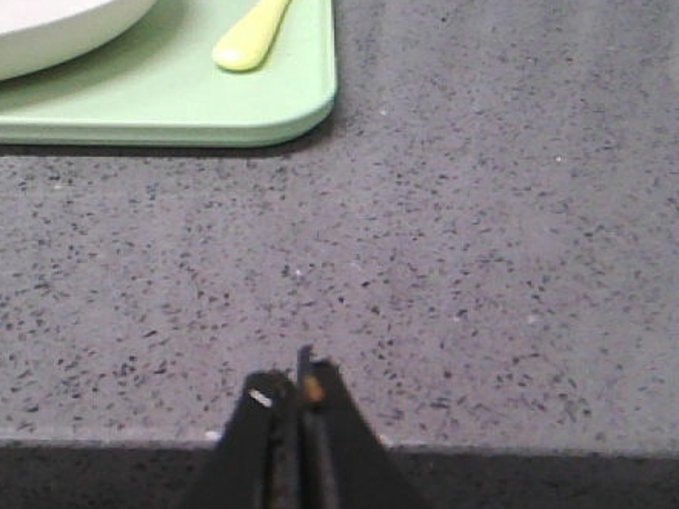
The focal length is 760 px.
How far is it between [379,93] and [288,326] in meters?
0.15

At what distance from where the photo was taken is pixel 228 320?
0.20 m

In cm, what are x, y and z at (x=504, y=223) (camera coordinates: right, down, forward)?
(5.2, -1.0, 24.6)

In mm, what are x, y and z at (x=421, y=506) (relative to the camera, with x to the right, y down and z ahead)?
(8, 25, 79)

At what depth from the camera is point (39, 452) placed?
0.17 metres

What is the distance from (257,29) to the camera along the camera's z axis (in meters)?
0.35

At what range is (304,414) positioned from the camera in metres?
0.10

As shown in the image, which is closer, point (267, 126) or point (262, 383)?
point (262, 383)

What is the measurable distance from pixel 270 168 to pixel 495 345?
10.7 cm

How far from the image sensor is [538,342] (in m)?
0.20

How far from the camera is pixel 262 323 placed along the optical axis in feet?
0.67

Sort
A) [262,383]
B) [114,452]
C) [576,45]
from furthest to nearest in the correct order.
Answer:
[576,45]
[114,452]
[262,383]

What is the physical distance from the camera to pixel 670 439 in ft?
0.60

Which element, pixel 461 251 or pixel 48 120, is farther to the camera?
pixel 48 120

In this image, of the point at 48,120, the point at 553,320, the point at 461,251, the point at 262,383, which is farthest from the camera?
the point at 48,120

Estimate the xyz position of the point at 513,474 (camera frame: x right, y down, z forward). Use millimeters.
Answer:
(39, 50, 179)

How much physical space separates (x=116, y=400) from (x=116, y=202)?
87mm

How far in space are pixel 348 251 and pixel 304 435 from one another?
5.48 inches

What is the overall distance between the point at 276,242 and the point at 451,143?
0.292 ft

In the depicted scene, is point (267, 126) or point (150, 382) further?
point (267, 126)

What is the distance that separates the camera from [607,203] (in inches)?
10.13

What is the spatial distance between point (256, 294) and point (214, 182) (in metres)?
0.06

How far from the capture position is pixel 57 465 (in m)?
0.17
